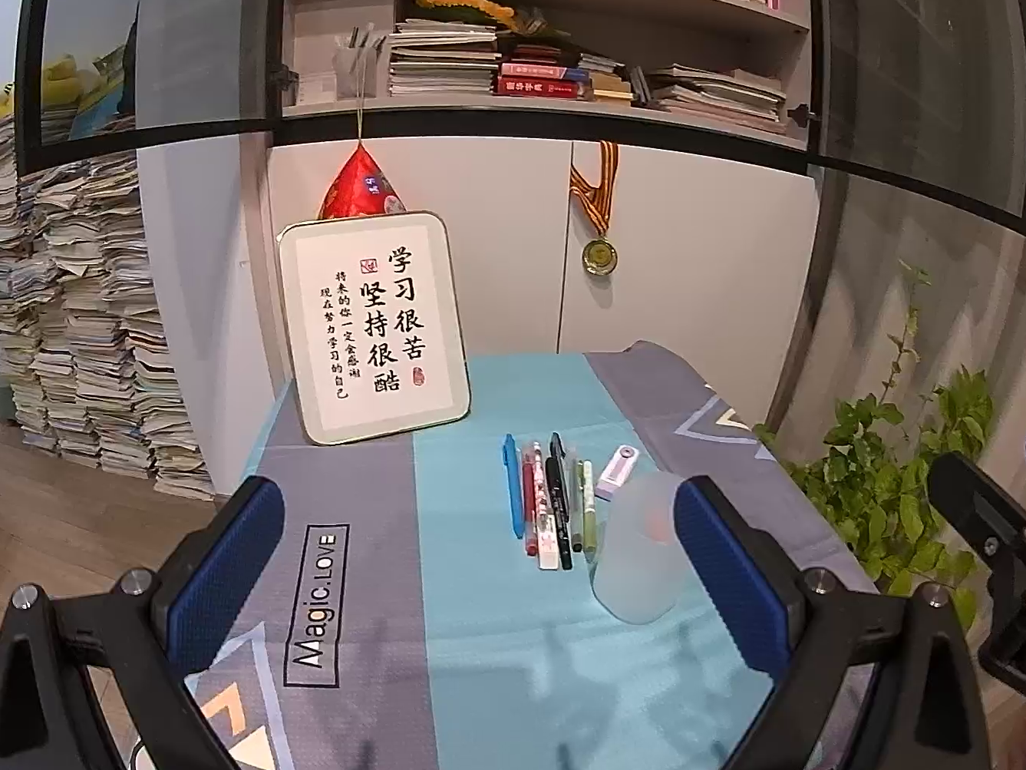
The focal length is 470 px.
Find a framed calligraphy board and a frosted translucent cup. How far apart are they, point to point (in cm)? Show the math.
Framed calligraphy board: at (377, 329), depth ≈ 50.2 cm
Frosted translucent cup: at (638, 548), depth ≈ 26.9 cm
Offset across the image ≈ 26.0 cm
Depth offset = 50.2 - 26.9 = 23.3 cm
Total distance = sqrt(offset across the image^2 + depth offset^2) = sqrt(26.0^2 + 23.3^2) = 34.9 cm
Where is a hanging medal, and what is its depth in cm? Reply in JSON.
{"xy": [599, 256], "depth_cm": 78.3}
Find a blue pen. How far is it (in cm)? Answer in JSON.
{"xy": [513, 487], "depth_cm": 43.5}
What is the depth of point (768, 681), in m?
0.23
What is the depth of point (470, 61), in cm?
70.0
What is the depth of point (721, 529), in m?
0.08
